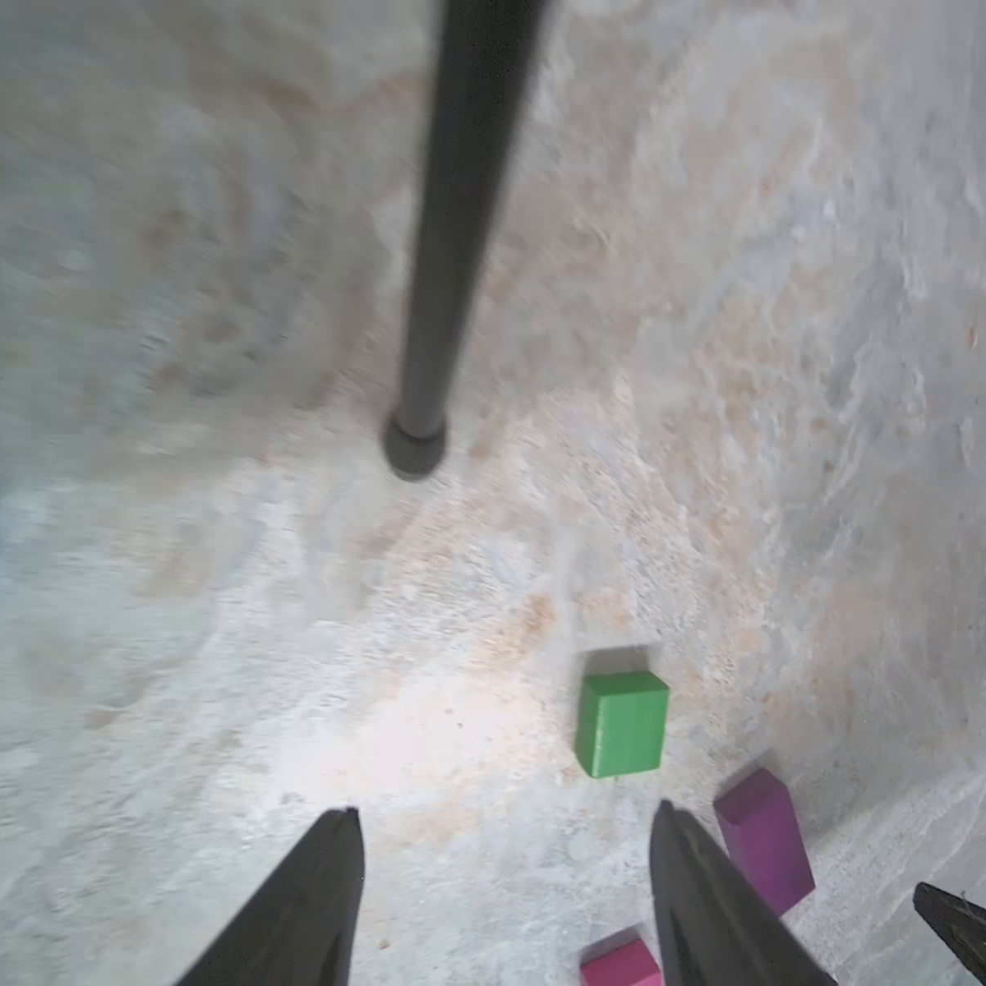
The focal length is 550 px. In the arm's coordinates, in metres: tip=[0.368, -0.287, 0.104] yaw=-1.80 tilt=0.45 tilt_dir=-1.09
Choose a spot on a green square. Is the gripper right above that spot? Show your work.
Green square: pixel (621, 700)
Where the gripper would land: (415, 636)
Offset right in the image ~ 0.067 m
Offset up in the image ~ -0.026 m
Image right, in the arm's axes = (cos(yaw), sin(yaw)) = (cos(-1.80), sin(-1.80)) = (-0.227, -0.974)
Image up, in the arm's axes = (-sin(yaw), cos(yaw)) = (0.974, -0.227)
Move = offset right * image right + offset up * image up = 0.067 * (-0.227, -0.974) + (-0.026) * (0.974, -0.227) = (-0.041, -0.059) m
Goal = tip + move = (0.368, -0.287) + (-0.041, -0.059) = (0.327, -0.346) m
Length of the move = sqrt((-0.041)**2 + (-0.059)**2) = 0.072 m
Lined up (within 0.02 m)? 0.072 >= 0.02, so no
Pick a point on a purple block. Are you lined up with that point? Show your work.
Purple block: pixel (757, 819)
Where the gripper would land: (415, 636)
Offset right in the image ~ 0.139 m
Offset up in the image ~ -0.092 m
Image right, in the arm's axes = (cos(yaw), sin(yaw)) = (cos(-1.80), sin(-1.80)) = (-0.227, -0.974)
Image up, in the arm's axes = (-sin(yaw), cos(yaw)) = (0.974, -0.227)
Move = offset right * image right + offset up * image up = 0.139 * (-0.227, -0.974) + (-0.092) * (0.974, -0.227) = (-0.121, -0.115) m
Goal = tip + move = (0.368, -0.287) + (-0.121, -0.115) = (0.247, -0.402) m
Length of the move = sqrt((-0.121)**2 + (-0.115)**2) = 0.167 m
Lined up (within 0.02 m)? 0.167 >= 0.02, so no
